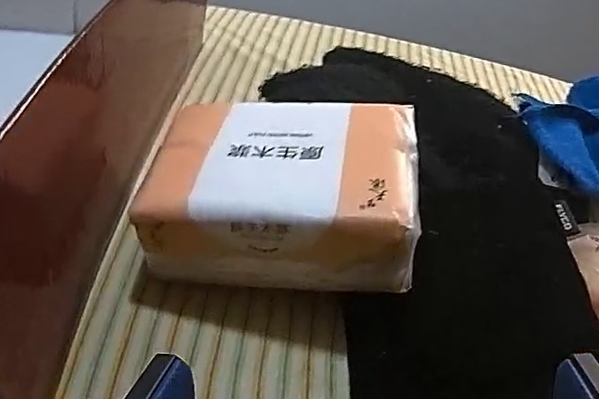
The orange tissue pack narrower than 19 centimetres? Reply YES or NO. YES
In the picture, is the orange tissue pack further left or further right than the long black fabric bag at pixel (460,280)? left
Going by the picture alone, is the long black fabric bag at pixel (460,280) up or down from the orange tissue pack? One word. down
